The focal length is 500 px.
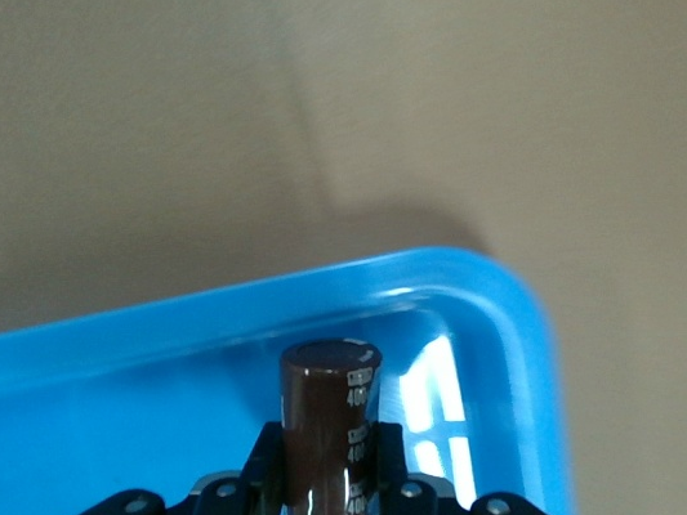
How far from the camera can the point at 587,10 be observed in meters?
0.161

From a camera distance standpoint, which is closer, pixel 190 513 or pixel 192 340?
pixel 190 513

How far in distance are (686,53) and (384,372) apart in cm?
14.7

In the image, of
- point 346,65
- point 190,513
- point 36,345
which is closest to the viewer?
point 190,513

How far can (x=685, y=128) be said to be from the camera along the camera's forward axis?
0.167 meters

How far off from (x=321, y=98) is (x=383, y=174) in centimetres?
3.1

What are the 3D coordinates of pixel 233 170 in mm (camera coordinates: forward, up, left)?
(164, 28, 35)

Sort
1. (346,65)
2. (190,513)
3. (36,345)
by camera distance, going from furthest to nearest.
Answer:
(346,65) → (36,345) → (190,513)

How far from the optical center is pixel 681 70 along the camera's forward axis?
16.5cm

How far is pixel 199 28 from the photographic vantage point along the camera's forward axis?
0.518ft

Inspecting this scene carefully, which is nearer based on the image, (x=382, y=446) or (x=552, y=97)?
(x=382, y=446)

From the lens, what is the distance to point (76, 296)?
0.168 m

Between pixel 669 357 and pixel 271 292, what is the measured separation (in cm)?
15.0

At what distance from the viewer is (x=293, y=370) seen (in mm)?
135

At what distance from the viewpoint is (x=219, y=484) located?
11.9 cm

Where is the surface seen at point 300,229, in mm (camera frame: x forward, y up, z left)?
(168, 9, 14)

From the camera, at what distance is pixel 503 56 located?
0.532 feet

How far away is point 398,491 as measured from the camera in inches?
4.54

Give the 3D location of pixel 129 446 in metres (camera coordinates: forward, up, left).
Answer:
(0.173, -0.066, 0.074)

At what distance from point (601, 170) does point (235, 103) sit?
0.407 ft

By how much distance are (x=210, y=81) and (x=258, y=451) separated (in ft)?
0.371

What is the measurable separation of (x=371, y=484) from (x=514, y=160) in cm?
11.3
